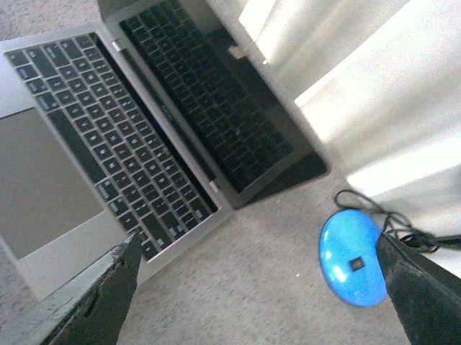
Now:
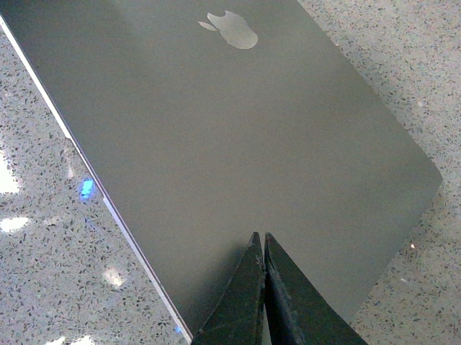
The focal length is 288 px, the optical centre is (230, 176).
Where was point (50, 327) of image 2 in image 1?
out of view
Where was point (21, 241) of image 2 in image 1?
out of view
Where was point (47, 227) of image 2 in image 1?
out of view
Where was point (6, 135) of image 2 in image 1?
out of view
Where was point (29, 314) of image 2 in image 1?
out of view
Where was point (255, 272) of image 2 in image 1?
on the gripper
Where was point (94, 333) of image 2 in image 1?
out of view
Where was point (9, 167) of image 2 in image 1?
out of view
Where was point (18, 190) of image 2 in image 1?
out of view
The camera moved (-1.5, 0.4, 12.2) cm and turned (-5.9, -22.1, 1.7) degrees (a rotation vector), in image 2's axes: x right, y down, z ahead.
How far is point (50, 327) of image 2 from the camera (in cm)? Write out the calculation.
In image 1: out of view, so can't triangulate
Depth ≈ 18.5 cm
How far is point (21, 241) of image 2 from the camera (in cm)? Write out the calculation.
In image 1: out of view, so can't triangulate
Depth ≈ 19.5 cm
